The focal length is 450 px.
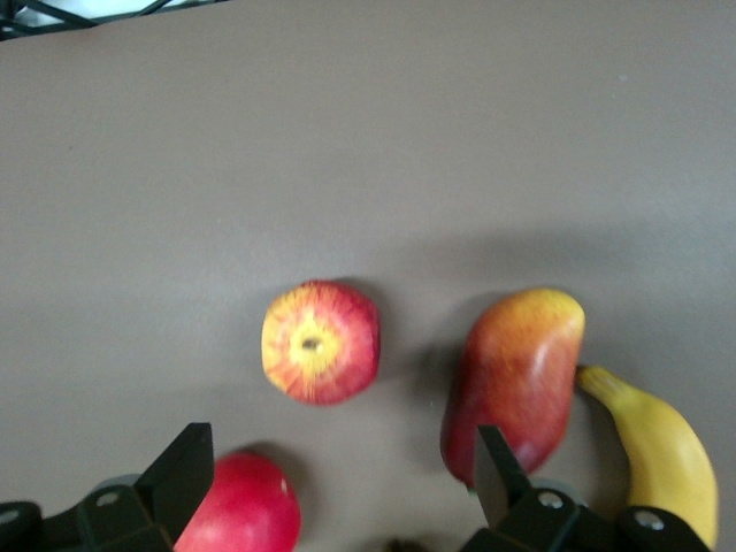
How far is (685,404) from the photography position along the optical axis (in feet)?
0.910

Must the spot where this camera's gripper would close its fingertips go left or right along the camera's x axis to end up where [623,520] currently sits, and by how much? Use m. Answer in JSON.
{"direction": "right", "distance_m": 0.066}

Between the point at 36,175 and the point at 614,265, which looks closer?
the point at 614,265

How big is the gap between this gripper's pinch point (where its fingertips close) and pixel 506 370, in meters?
0.108

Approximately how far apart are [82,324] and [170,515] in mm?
246

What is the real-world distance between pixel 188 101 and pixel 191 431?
24.7cm

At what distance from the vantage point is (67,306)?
313 millimetres

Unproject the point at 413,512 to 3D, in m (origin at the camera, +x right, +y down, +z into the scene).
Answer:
(0.028, 0.153, 0.293)

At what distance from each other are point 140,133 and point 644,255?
344mm

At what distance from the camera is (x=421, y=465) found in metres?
0.292

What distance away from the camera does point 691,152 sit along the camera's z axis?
10.82 inches

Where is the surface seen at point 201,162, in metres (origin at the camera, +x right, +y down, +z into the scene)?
(-0.116, -0.081, 0.304)

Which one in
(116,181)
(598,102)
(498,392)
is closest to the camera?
(498,392)

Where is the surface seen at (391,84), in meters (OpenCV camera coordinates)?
(0.013, -0.129, 0.292)

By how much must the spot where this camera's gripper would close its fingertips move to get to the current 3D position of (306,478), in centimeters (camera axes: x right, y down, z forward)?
(-3.4, 7.1, 13.5)

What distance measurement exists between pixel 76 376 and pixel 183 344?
8.3cm

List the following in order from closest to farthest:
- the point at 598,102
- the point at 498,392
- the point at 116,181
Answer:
1. the point at 498,392
2. the point at 598,102
3. the point at 116,181

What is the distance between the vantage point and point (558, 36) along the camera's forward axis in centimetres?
28.2

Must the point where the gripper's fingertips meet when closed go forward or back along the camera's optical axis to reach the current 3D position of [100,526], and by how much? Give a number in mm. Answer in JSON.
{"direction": "back", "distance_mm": 70}

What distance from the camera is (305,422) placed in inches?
11.77

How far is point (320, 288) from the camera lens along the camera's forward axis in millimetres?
242

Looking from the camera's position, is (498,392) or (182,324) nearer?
(498,392)

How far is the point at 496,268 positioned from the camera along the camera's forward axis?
0.940 ft

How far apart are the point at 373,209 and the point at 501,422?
0.496 ft

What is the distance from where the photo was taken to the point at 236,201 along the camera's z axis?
302mm

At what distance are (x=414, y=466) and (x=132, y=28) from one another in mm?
357

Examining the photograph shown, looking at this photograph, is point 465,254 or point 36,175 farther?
point 36,175
